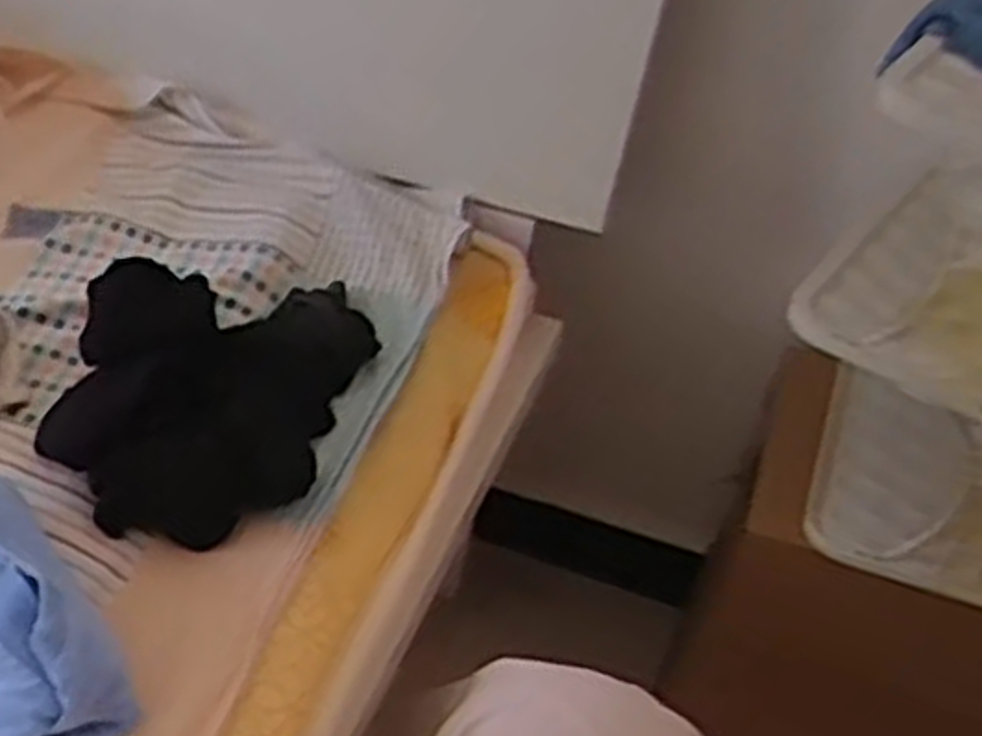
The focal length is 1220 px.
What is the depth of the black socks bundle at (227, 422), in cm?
75.6
